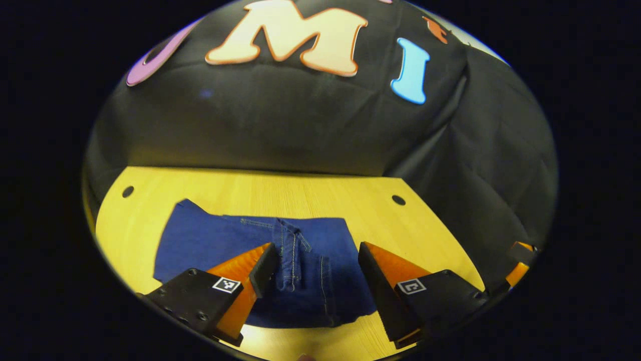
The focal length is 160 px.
Give me the depth of the black cloth wall seen at column 280, row 135. Answer in cm. Digits only. Answer: 35.8
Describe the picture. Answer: A fisheye view shows two black and orange gripper fingers over a dark blue denim garment on a yellow wooden table, with colourful letters on a black backdrop behind it.
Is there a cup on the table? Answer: No, there is no cup on the table.
Guess how far the dark blue jeans seen at column 225, row 240 is from the lens. Answer in cm. Digits only. Answer: 22.1
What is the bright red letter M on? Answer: The letter M is cream-coloured rather than bright red, and it is on a black backdrop.
